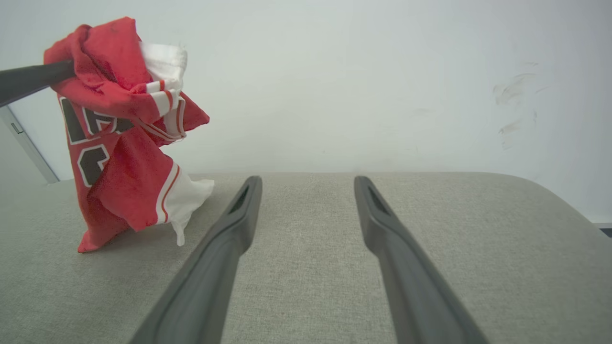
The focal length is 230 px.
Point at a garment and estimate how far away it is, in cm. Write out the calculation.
Position in the image: (119, 143)
Opposite edges: (114, 20), (150, 225)
Span in the image = sqrt((150 - 114)**2 + (225 - 20)**2) = 208 px
True span ~ 20.7 cm
Depth = focal length * true span / span in the image = 230 * 20.7 / 208 = 22.9 cm
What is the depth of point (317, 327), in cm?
21.1
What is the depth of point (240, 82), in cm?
55.9
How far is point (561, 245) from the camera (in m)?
0.266
